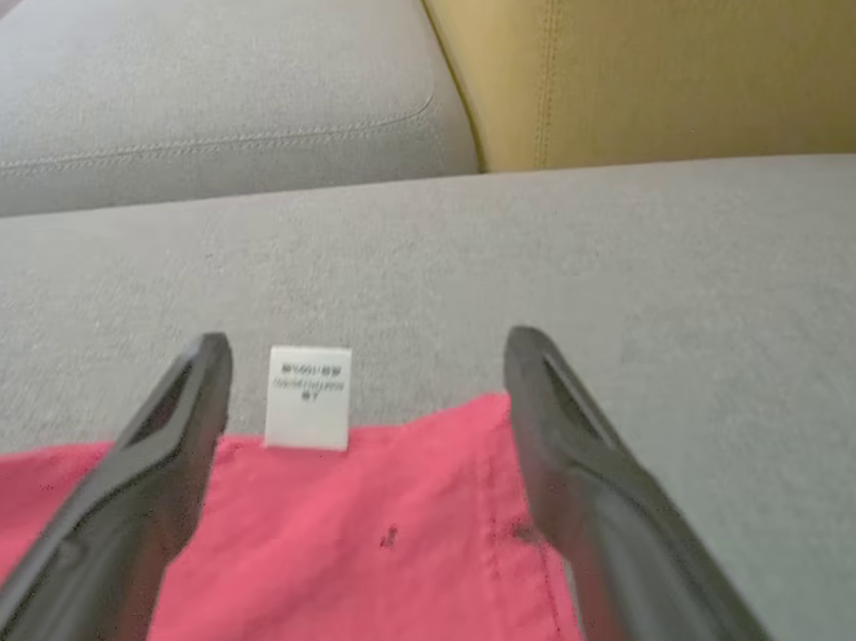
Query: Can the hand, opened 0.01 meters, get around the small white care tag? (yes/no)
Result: no
